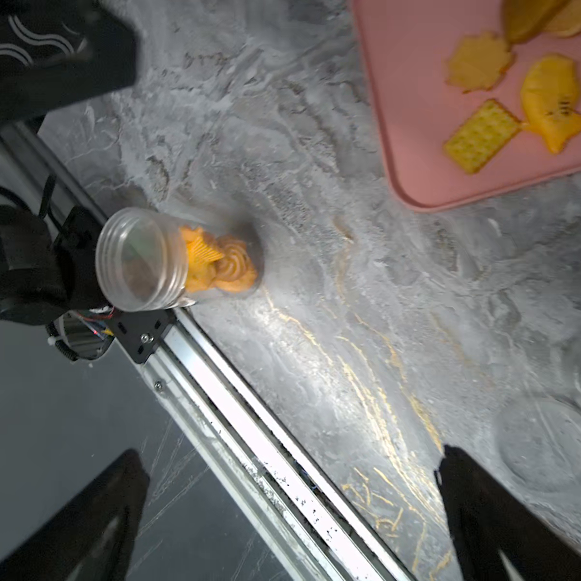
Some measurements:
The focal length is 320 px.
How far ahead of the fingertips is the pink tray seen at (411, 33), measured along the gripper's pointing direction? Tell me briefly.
10.6 inches ahead.
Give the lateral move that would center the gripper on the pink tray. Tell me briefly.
3.7 inches to the right, more or less.
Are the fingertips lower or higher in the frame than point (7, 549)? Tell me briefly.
The fingertips are higher in the frame.
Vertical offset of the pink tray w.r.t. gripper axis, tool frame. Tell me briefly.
The pink tray is 5.6 inches up.
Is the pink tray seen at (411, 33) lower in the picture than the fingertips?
No.
